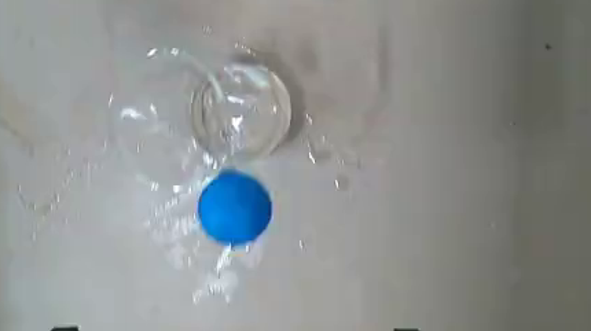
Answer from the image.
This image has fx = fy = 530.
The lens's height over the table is 41.2 centimeters.
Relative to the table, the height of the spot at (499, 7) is 0.0 centimeters.
